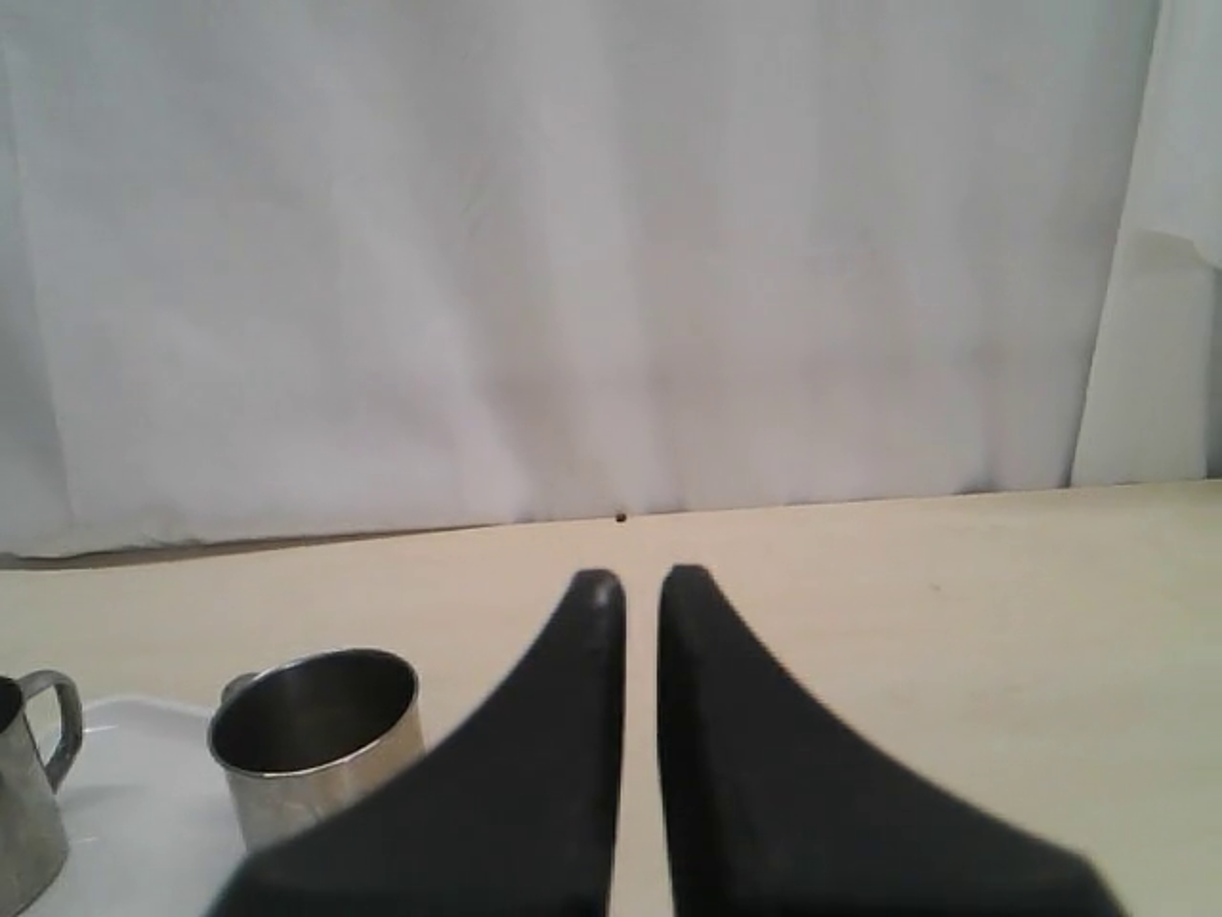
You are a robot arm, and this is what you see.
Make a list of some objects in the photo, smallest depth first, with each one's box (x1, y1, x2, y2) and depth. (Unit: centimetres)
- stainless steel mug: [208, 650, 424, 850], 42.4 cm
- white plate: [27, 697, 242, 917], 43.9 cm
- white curtain: [0, 0, 1222, 554], 66.1 cm
- white curtain: [1073, 0, 1222, 483], 73.5 cm

